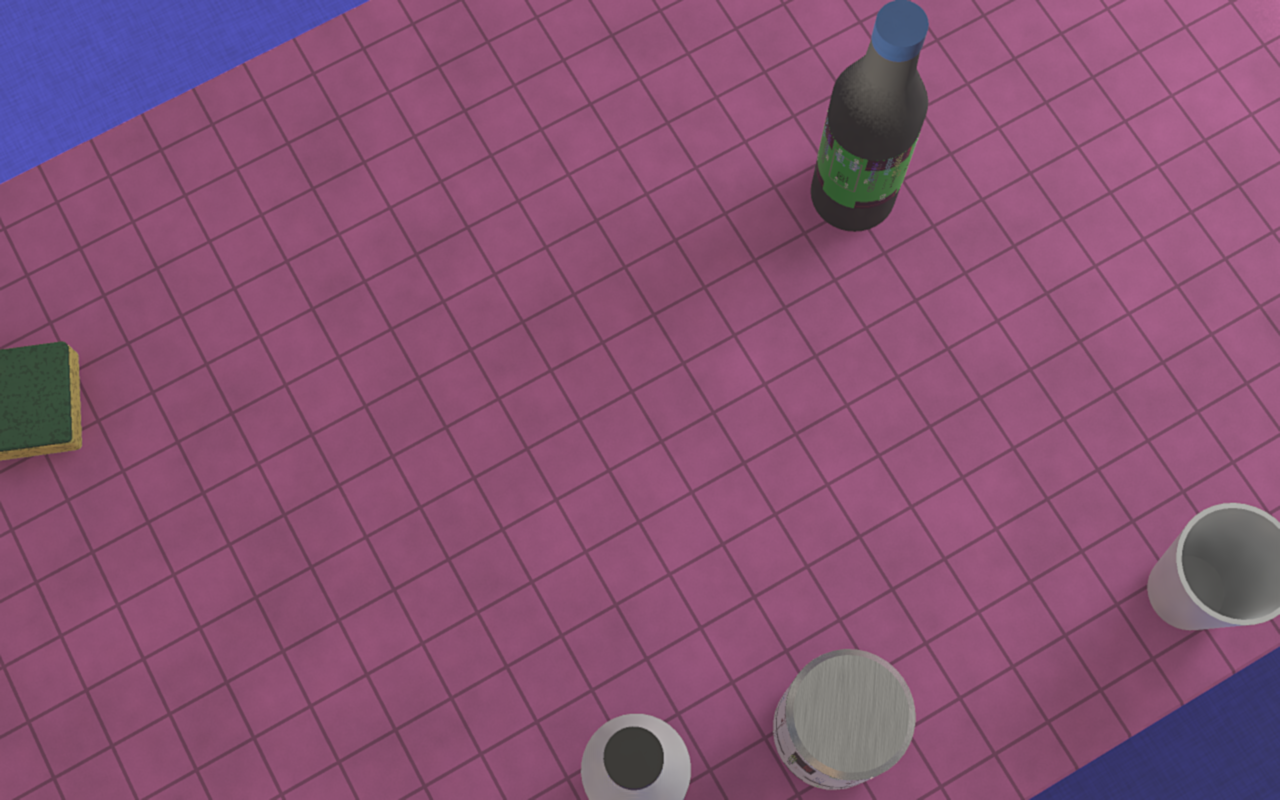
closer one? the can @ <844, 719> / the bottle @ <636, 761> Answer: bottle
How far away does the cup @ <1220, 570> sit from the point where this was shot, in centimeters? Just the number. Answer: 102.8
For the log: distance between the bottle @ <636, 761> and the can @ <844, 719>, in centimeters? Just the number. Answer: 17.1
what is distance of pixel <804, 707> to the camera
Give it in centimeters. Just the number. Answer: 90.6
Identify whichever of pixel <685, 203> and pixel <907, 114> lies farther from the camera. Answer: pixel <685, 203>
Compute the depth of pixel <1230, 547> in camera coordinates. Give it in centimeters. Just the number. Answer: 100.2
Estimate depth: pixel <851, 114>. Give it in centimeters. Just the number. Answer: 96.7
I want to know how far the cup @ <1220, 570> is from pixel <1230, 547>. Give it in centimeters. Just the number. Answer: 3.2
